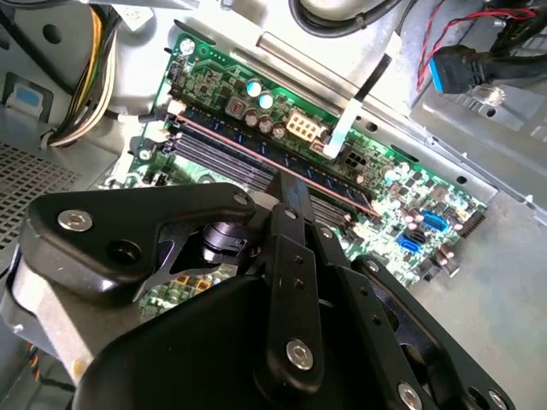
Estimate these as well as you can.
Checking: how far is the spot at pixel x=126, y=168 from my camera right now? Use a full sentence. The spot at pixel x=126, y=168 sits 227 mm from the camera.
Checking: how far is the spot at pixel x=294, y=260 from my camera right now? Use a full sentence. The spot at pixel x=294, y=260 sits 92 mm from the camera.
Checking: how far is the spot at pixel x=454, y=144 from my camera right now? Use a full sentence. The spot at pixel x=454, y=144 sits 176 mm from the camera.
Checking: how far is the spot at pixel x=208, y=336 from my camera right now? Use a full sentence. The spot at pixel x=208, y=336 sits 66 mm from the camera.
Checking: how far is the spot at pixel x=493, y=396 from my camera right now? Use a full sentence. The spot at pixel x=493, y=396 sits 81 mm from the camera.
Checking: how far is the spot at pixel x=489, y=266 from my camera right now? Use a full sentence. The spot at pixel x=489, y=266 sits 236 mm from the camera.
